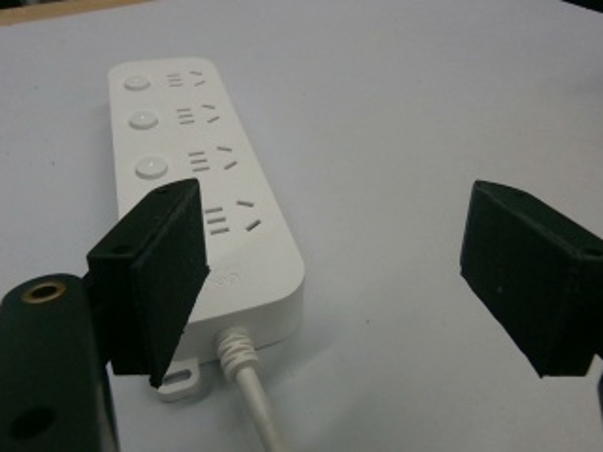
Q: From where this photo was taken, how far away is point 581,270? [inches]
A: I'd estimate 2.8 in.
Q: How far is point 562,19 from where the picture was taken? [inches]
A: Looks like 18.9 in.
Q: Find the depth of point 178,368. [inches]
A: That's 5.9 in.
